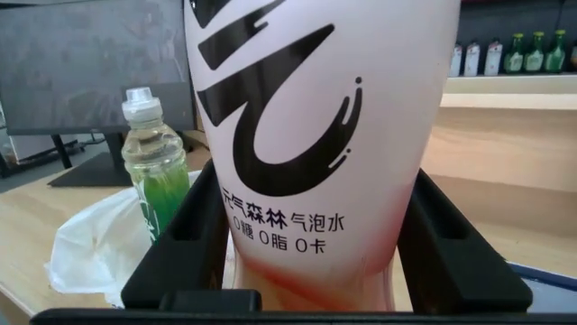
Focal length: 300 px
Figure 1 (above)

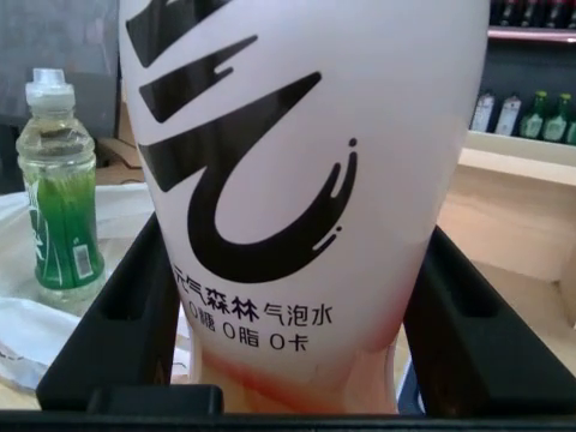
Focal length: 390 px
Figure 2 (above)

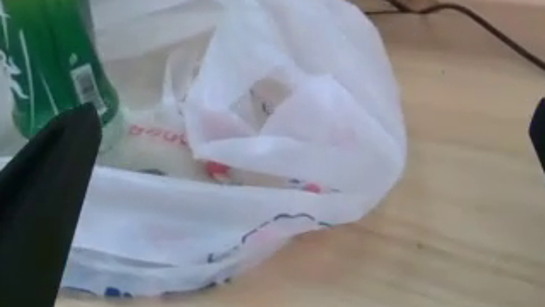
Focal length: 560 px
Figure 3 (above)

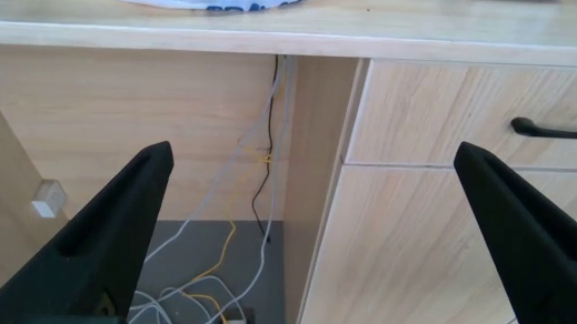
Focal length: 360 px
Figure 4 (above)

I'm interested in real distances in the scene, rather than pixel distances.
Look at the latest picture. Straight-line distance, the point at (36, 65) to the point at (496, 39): 904mm.
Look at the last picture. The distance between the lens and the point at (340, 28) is 305mm.
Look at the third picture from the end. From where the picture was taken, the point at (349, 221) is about 68mm away.
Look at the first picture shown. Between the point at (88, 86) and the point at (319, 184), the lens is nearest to the point at (319, 184).
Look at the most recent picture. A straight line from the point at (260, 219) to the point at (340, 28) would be 989mm long.
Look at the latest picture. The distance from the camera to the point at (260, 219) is 1234mm.
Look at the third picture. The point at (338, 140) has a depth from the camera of 310mm.
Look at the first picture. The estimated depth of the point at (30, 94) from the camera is 665mm.
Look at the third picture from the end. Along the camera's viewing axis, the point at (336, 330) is 80mm out.
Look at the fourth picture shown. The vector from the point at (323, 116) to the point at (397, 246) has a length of 212mm.
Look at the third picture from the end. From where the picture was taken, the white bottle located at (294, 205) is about 66mm away.
